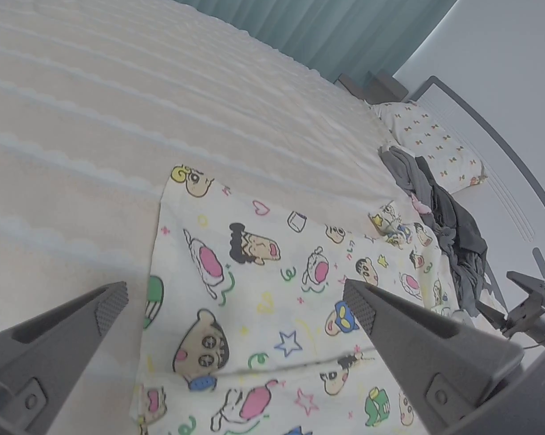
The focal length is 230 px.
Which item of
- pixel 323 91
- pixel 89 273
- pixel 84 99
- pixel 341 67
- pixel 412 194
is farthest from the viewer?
pixel 341 67

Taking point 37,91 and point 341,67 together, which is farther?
point 341,67

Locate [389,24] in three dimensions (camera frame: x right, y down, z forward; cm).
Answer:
(86.1, -124.0, 114.5)

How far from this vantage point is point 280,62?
2.549 ft

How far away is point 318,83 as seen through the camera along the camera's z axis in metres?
0.91

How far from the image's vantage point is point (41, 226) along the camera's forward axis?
0.406ft

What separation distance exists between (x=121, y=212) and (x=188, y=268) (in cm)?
7.9

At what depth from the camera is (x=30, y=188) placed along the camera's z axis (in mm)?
126

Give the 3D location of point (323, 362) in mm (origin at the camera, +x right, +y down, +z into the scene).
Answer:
(51, 138, 207)

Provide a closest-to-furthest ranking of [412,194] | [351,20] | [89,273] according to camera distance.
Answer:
[89,273] → [412,194] → [351,20]

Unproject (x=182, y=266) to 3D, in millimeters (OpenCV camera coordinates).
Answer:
(-66, 38, 164)

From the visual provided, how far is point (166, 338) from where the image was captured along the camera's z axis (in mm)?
139

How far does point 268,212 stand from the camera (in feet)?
0.88

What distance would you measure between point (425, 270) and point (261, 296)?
13.88 inches

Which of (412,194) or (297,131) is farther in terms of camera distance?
(412,194)

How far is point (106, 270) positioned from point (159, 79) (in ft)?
1.01

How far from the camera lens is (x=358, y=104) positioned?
3.700 feet

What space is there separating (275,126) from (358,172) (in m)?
0.24

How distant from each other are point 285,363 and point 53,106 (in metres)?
0.35

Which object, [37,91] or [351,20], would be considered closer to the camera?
[37,91]

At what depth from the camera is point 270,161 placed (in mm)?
350

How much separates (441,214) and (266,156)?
2.137 feet

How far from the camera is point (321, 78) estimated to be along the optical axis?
3.355 feet
